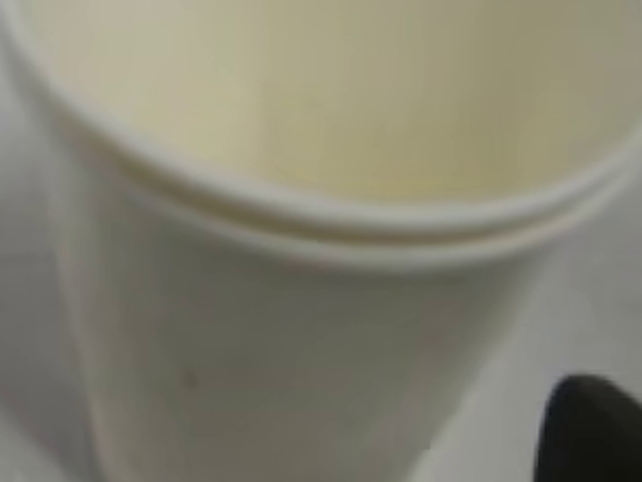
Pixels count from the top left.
What distance separates pixel 331,253 from the camera? (in mm) Leave out the unit.
104
If you measured straight from pixel 46,413 to pixel 154,444 with a ruler, what would you get? (in mm) Leave out the unit.
34
Identify whichever of pixel 70,467 and pixel 253,340 lies farther from the camera.
pixel 70,467
distance camera pixel 154,444
(in mm) Leave out the unit.
140
What's the distance to pixel 61,346 from the camera position? (in mm) Leave out the unit.
174
Please report the distance between the lens and pixel 46,413. (in mm) Leave out the unit.
166
